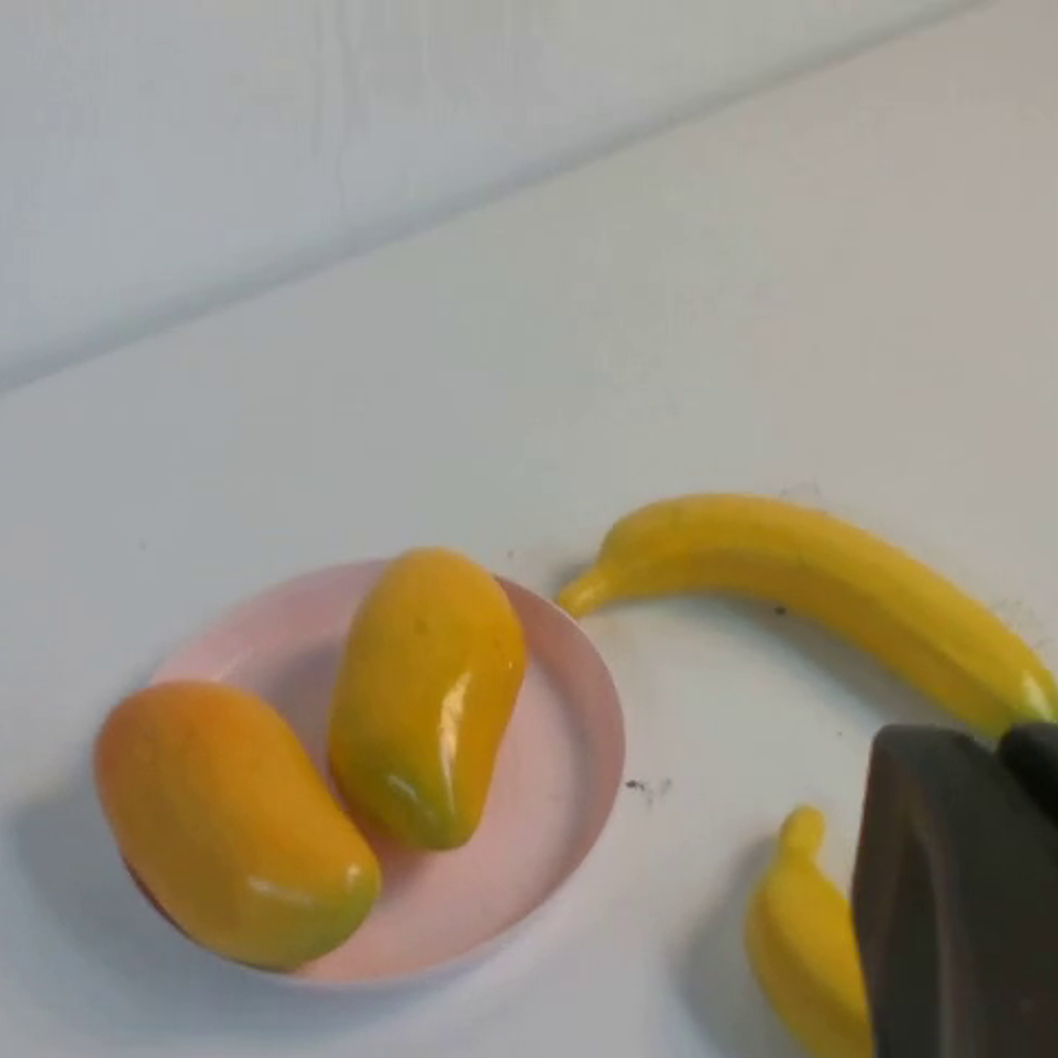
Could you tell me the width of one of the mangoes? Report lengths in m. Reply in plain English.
The mangoes: about 0.065 m.
